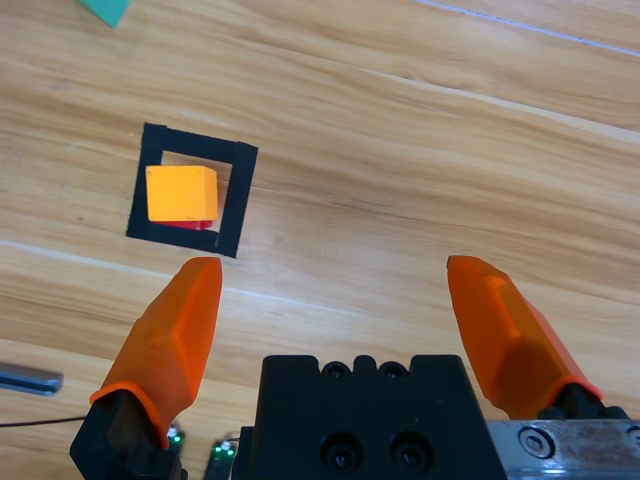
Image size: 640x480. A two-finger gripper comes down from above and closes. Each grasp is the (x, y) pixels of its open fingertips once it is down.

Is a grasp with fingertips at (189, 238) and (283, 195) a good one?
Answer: No

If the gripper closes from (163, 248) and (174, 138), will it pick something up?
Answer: Yes

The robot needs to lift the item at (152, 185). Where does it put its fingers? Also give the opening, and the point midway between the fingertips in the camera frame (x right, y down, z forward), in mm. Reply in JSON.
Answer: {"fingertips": [[188, 141], [191, 246]], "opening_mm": 81, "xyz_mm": [-100, -42, 303]}

